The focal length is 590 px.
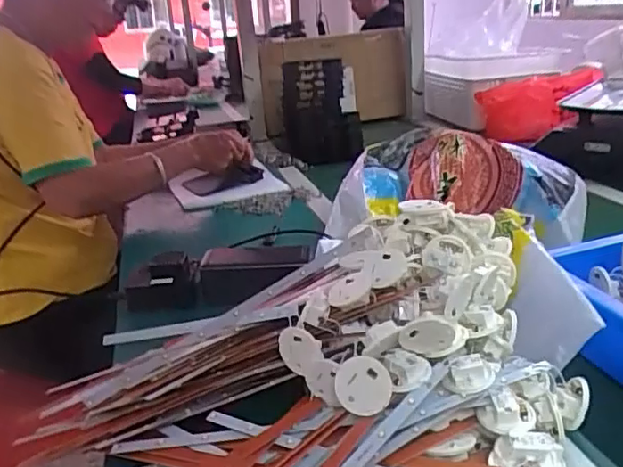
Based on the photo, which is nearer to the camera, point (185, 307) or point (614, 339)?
point (614, 339)

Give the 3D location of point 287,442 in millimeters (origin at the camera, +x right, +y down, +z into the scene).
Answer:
(-17, 147, 413)

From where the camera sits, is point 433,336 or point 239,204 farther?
point 239,204

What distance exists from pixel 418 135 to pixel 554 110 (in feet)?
2.11

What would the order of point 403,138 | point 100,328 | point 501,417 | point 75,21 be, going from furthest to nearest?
point 100,328 → point 75,21 → point 403,138 → point 501,417

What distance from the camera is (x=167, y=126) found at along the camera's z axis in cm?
150.8

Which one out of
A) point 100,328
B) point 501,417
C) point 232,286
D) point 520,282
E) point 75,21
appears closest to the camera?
point 501,417

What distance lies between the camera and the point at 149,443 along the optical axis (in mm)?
435

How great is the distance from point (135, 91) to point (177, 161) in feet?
5.58

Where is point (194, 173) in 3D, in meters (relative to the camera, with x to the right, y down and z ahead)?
(-0.228, -0.117, 1.151)

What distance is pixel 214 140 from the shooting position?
111.9 cm

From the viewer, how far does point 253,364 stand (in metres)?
0.48

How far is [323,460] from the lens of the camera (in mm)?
387

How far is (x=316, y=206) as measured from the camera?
1.05m

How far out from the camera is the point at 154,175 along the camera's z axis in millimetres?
979

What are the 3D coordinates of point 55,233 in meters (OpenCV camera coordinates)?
(-0.446, 0.001, 1.028)

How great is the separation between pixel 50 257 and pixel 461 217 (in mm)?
763

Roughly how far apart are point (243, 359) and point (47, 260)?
2.172ft

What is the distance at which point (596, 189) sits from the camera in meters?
1.00

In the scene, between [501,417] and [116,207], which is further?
[116,207]

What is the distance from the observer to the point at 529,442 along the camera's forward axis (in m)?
0.39

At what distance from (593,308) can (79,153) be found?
784 millimetres

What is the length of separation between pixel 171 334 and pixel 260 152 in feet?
2.98
